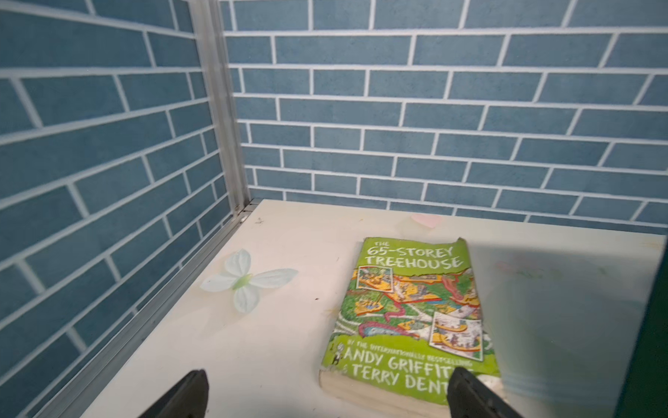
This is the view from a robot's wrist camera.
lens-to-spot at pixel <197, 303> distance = 27.2 cm
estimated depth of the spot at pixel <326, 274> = 31.8 cm
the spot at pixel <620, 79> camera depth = 36.6 cm
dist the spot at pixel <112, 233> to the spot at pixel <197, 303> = 13.8 cm
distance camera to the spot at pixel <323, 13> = 37.2 cm
